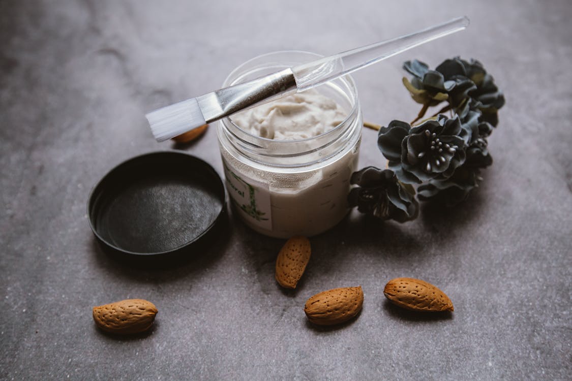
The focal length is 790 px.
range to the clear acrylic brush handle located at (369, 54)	35.9 centimetres.
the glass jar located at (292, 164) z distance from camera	35.4 centimetres.
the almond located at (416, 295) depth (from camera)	36.3 centimetres.
